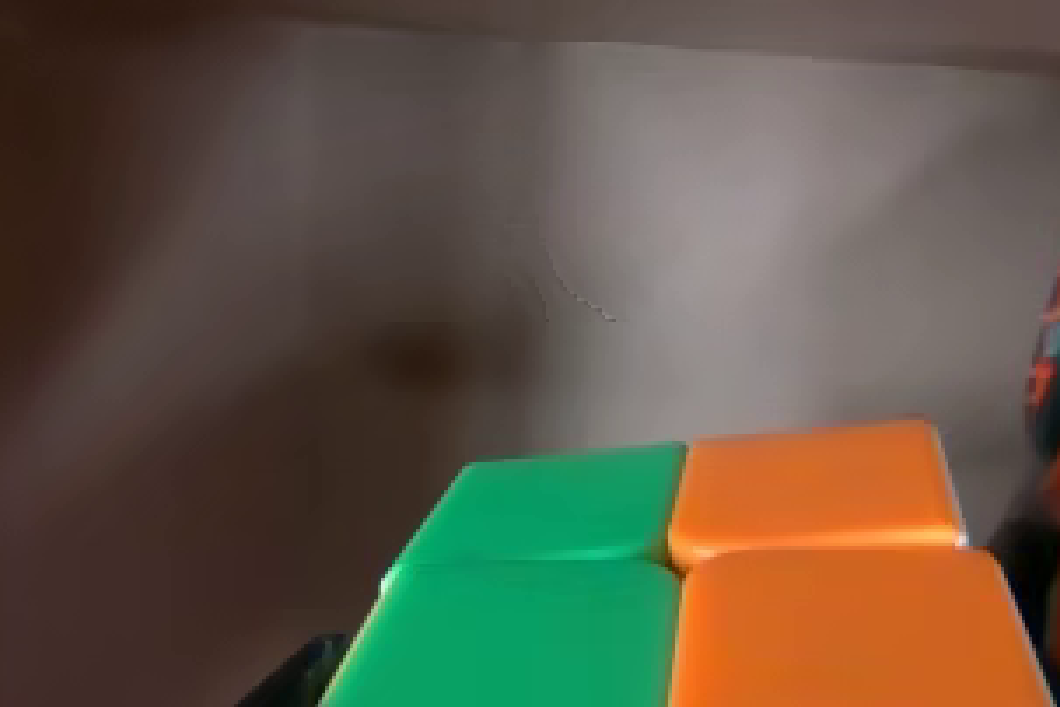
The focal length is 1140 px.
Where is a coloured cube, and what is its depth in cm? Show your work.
Location: (827, 488)
Edge pixels: (676, 505), (948, 481)
Apparent size = √((948 - 676)² + (505 - 481)²) = 273 px
Real size ≈ 2.3 cm
Depth = focal length · real size / apparent size = 1140 · 2.3 / 273 = 9.6 cm
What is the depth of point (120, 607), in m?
0.157
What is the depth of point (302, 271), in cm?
19.3
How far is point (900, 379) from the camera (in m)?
0.173
